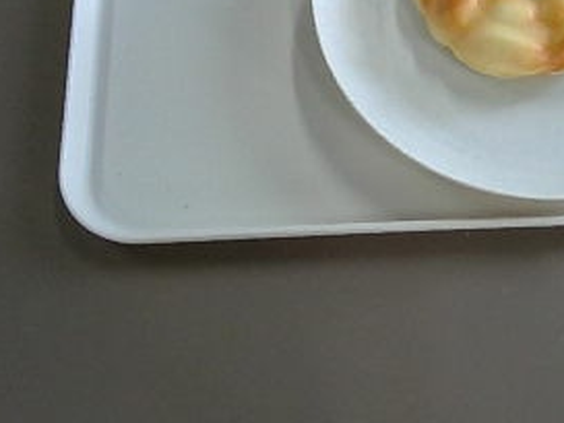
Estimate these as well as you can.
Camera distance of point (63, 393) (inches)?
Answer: Around 15.7 in
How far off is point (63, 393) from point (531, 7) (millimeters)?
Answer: Around 253 mm
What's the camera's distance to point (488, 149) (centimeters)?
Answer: Around 40.7 cm
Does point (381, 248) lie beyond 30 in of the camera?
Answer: No
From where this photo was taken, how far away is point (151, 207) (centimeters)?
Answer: Around 42.1 cm
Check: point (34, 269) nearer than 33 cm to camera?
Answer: No
